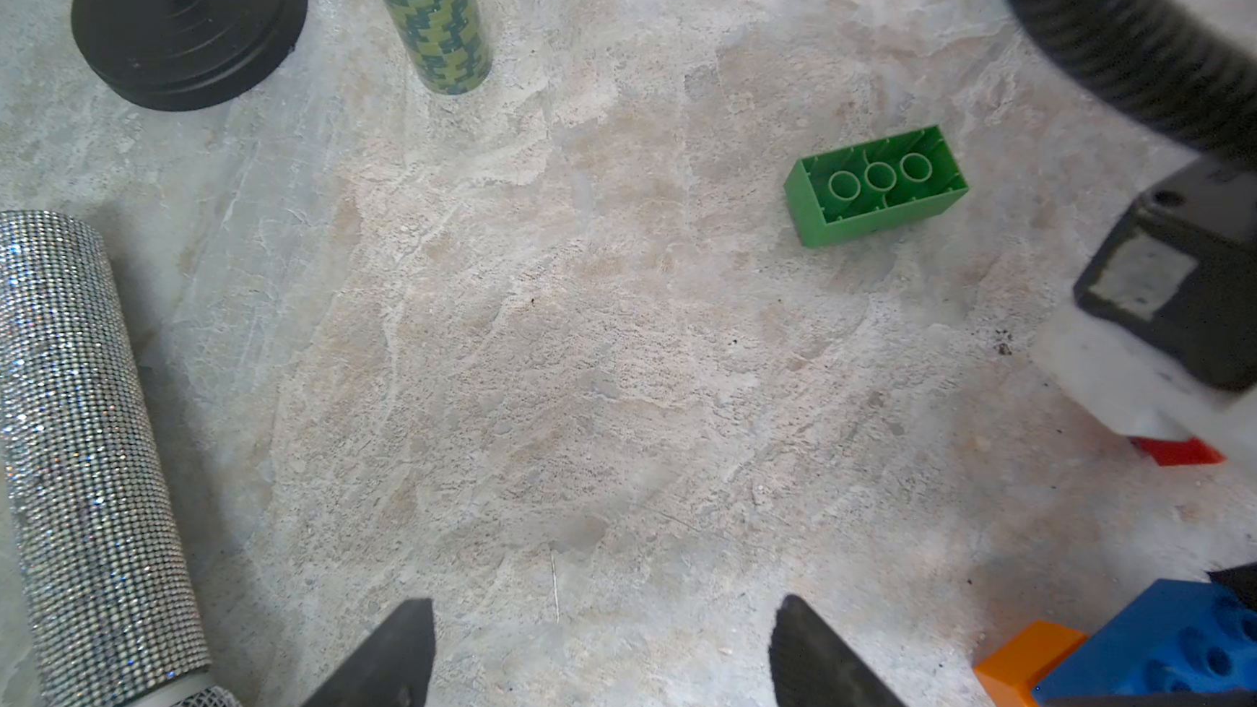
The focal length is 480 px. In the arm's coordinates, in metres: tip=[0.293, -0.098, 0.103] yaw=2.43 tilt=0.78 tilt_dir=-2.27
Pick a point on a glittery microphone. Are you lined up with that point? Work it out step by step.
Glittery microphone: at (128, 689)
Spot straight below the gripper: (604, 561)
Offset right in the picture ≈ -0.140 m
Offset up in the picture ≈ -0.029 m
Picture right, in the arm's axes = (cos(yaw), sin(yaw)) = (cos(2.43), sin(2.43)) = (-0.757, 0.653)
Picture up, in the arm's axes = (-sin(yaw), cos(yaw)) = (-0.653, -0.757)
Move = offset right * picture right + offset up * picture up = -0.140 * (-0.757, 0.653) + (-0.029) * (-0.653, -0.757) = (0.125, -0.069) m
Goal = tip + move = (0.293, -0.098) + (0.125, -0.069) = (0.418, -0.167) m
Length of the move = sqrt(0.125^2 + (-0.069)^2) = 0.143 m
Lined up (within 0.02 m)? 0.143 >= 0.02, so no
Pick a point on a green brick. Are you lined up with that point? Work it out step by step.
Green brick: at (860, 189)
Spot straight below the gripper: (604, 561)
Offset right in the picture ≈ 0.107 m
Offset up in the picture ≈ 0.136 m
Picture right, in the arm's axes = (cos(yaw), sin(yaw)) = (cos(2.43), sin(2.43)) = (-0.757, 0.653)
Picture up, in the arm's axes = (-sin(yaw), cos(yaw)) = (-0.653, -0.757)
Move = offset right * picture right + offset up * picture up = 0.107 * (-0.757, 0.653) + 0.136 * (-0.653, -0.757) = (-0.170, -0.033) m
Goal = tip + move = (0.293, -0.098) + (-0.170, -0.033) = (0.123, -0.131) m
Length of the move = sqrt((-0.170)^2 + (-0.033)^2) = 0.173 m
Lined up (within 0.02 m)? 0.173 >= 0.02, so no
